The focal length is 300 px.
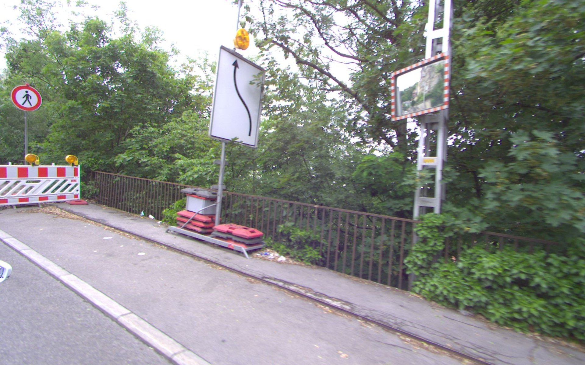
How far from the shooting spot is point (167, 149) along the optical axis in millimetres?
8554

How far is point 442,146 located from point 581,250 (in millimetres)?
1851

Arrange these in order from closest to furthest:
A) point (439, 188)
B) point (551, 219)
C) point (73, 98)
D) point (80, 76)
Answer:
point (551, 219) < point (439, 188) < point (80, 76) < point (73, 98)

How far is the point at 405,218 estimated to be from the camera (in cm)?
522

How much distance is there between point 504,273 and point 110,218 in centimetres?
758

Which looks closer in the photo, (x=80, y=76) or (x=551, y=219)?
(x=551, y=219)

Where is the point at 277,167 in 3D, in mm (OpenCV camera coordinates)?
(-575, -776, 10371)

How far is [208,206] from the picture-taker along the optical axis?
229 inches

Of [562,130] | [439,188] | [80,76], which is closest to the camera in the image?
[439,188]

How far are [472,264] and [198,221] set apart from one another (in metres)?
4.56

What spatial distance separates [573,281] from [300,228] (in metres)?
3.53

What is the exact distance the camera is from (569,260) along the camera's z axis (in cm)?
306

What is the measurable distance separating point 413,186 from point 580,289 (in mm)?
1947

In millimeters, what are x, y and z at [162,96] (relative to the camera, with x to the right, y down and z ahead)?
(-4493, -3098, 10317)

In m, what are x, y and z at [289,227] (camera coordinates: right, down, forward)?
(-0.08, 0.62, 5.19)

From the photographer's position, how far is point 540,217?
3.64 m

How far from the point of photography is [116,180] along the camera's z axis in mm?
8609

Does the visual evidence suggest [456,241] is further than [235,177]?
No

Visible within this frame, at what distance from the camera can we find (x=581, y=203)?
317 cm

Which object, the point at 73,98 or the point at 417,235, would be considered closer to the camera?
the point at 417,235

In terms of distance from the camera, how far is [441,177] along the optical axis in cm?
421

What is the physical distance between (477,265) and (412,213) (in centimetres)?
167

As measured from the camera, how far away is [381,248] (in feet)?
17.9
